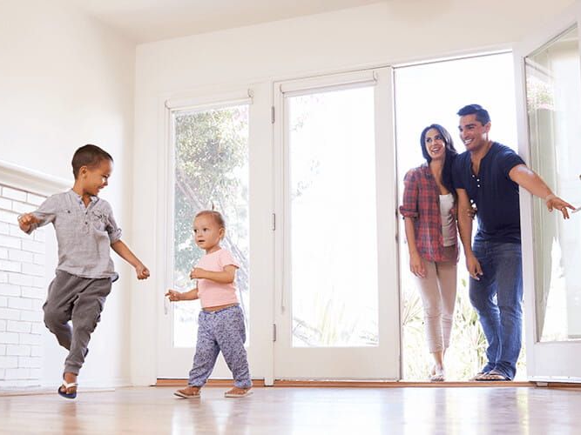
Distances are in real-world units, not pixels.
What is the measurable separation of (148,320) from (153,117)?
1420mm

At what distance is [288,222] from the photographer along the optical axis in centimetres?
549

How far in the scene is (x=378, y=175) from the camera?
5304mm

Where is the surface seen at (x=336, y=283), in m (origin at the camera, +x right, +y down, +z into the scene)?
(0.29, 0.42, 5.36)

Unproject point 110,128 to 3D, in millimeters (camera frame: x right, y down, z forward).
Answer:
(-1212, -600, 5685)

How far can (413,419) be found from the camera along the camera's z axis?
203 centimetres

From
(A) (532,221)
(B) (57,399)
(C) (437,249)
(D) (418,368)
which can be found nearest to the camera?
(B) (57,399)

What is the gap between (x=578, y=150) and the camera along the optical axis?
13.5ft

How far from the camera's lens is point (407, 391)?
4038mm

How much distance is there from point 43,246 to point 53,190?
0.32m

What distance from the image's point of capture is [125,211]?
5791 millimetres

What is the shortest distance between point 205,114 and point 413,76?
2048mm

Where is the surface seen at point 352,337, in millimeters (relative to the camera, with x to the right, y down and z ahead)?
(382, 739, 5229)

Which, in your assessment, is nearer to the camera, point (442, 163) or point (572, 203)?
point (572, 203)

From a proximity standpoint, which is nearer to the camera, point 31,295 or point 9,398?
point 9,398

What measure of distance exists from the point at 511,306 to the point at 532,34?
1498 millimetres

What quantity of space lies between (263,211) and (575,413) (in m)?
3.49

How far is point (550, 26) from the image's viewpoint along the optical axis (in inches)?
173

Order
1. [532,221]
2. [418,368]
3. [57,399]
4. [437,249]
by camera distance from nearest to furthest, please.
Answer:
[57,399]
[532,221]
[437,249]
[418,368]

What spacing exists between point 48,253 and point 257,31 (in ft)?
6.69

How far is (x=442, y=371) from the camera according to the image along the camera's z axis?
17.0 ft

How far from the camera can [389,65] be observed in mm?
5328
